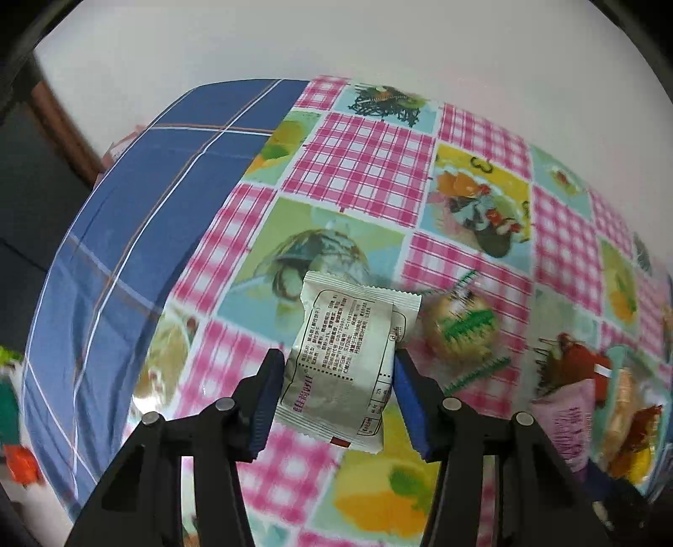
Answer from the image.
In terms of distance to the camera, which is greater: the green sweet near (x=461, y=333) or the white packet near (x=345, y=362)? The green sweet sits farther back.
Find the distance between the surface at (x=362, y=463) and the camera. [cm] 14.5 cm from the camera.
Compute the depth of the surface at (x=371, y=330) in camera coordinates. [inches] Close to 4.5 in.
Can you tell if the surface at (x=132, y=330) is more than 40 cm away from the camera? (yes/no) No.
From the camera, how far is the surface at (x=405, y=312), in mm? The camera is 127 mm from the surface at (x=405, y=312).
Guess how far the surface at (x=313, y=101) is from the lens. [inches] Somewhere near 9.9 in.
